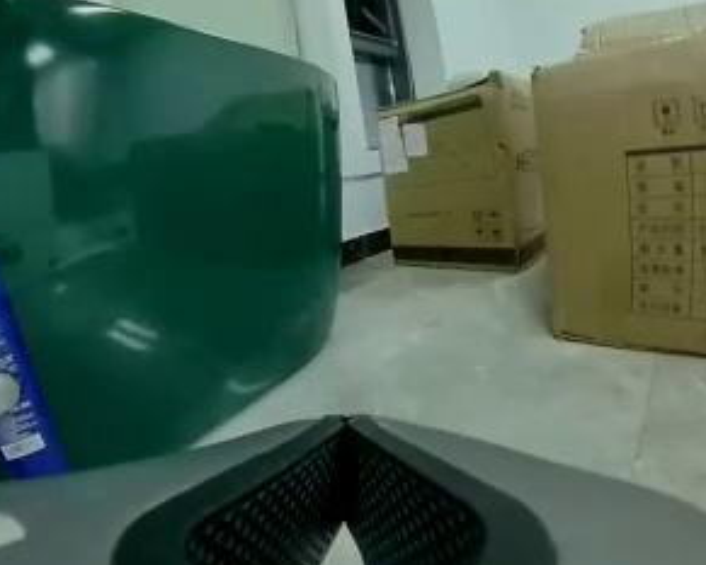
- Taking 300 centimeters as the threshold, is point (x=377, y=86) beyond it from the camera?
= No
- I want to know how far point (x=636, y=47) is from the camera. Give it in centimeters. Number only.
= 34.0
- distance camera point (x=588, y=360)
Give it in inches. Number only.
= 19.3
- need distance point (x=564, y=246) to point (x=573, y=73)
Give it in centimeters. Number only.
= 25.1
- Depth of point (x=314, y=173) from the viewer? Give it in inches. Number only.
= 22.0
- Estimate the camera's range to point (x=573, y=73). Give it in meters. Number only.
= 0.409
